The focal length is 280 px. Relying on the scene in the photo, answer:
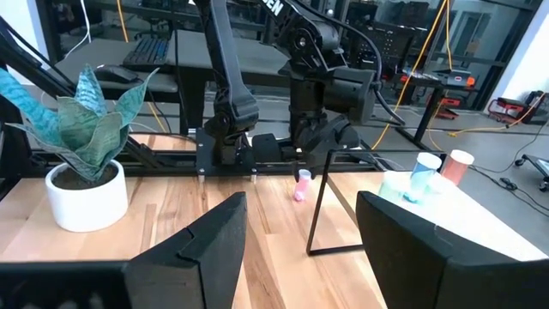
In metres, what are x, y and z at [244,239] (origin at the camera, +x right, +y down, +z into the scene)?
(-0.013, 0.030, 0.097)

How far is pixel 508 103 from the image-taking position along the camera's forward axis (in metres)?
4.557

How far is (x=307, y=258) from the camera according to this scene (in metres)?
0.436

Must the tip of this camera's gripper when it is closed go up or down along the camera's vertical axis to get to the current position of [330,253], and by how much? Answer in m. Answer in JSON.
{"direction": "down", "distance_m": 0.144}

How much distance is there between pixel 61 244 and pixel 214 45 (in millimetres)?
385

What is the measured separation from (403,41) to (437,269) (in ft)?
8.163

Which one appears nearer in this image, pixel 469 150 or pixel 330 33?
pixel 330 33

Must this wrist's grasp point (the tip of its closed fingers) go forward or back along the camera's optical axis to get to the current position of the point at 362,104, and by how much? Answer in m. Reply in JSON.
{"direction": "forward", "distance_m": 0.290}

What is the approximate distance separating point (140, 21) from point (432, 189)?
3.693m

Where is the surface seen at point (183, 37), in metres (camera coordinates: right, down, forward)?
(-0.404, -0.487, 1.153)

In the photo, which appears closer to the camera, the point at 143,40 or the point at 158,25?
the point at 143,40

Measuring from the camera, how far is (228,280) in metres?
0.079

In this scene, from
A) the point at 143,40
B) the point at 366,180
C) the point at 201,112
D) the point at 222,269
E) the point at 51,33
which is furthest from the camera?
the point at 51,33

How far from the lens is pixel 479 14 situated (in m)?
3.990

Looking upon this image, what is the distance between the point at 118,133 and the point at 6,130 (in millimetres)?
232

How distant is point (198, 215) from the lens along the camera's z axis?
18.85 inches

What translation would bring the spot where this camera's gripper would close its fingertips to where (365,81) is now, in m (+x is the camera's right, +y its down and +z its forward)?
(0.112, -0.123, 0.288)

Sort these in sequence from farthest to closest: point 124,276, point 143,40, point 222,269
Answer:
point 143,40 → point 222,269 → point 124,276

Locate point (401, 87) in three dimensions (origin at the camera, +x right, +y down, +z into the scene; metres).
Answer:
(1.047, -0.573, 2.399)

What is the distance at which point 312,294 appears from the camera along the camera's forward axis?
1.254 feet

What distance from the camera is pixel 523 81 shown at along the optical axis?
4432 millimetres

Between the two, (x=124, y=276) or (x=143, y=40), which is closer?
(x=124, y=276)

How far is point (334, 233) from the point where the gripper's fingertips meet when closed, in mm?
416

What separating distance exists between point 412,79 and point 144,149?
2.454m

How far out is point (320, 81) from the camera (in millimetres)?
425

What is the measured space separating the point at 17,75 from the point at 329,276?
1.834ft

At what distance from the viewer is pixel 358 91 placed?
398mm
